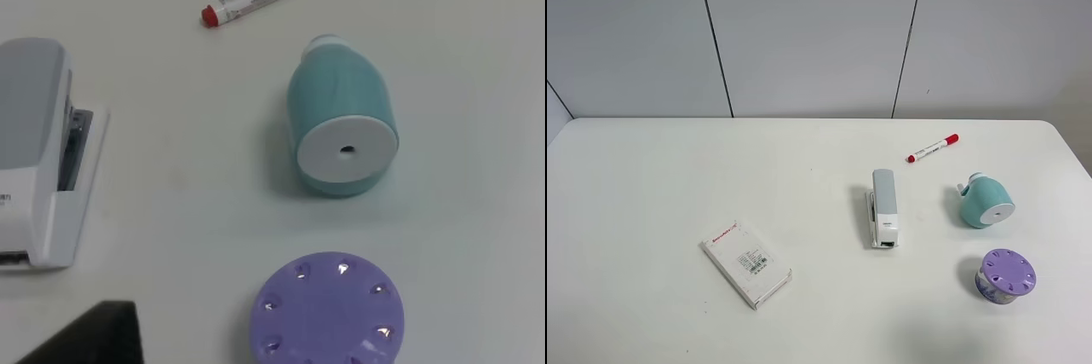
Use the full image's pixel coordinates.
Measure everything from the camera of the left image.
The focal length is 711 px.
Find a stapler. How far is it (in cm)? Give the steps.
Position in the image: (35, 172)
Opposite edges: (54, 40), (54, 268)
Size in pixels = 268 − 40 = 228 px
Real size ≈ 13.6 cm
Depth = focal length × real size / size in pixels = 711 × 13.6 / 228 = 42.4 cm
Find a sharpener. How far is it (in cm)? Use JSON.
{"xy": [341, 117], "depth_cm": 38.6}
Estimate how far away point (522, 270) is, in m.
0.427
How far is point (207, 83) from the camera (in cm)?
52.6
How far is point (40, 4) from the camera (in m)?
0.583
